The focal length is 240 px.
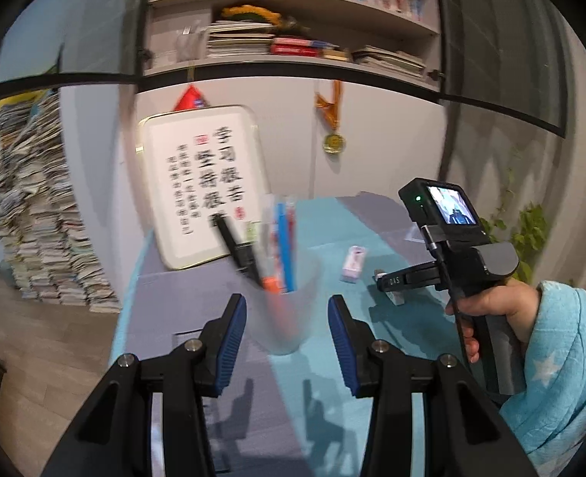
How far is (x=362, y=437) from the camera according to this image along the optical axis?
142 mm

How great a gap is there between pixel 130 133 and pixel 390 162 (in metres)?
0.833

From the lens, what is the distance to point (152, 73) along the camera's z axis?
17.77 inches

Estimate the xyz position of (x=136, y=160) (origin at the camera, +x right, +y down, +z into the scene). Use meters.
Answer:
(-0.456, -0.229, 0.548)

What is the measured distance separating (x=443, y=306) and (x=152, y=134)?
1.614 feet

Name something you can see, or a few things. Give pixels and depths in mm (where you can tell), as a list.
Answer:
- black marker [237,248]: 192 mm
- frosted plastic cup [289,336]: 208 mm
- blue sleeve [550,355]
- framed calligraphy board [201,183]: 330 mm

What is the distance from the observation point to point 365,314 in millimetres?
269

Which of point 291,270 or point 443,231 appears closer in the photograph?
point 443,231

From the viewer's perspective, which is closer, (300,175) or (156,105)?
(156,105)

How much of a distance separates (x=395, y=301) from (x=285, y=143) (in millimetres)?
532

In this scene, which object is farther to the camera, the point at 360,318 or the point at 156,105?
the point at 156,105

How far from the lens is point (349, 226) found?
450 millimetres

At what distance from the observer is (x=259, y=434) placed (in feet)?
0.477

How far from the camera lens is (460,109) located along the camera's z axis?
659 millimetres

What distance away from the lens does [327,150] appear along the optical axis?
0.670 meters

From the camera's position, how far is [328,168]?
28.06 inches

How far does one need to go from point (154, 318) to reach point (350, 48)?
103.2 cm

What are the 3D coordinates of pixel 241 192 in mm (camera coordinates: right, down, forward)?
(-81, -74, 364)
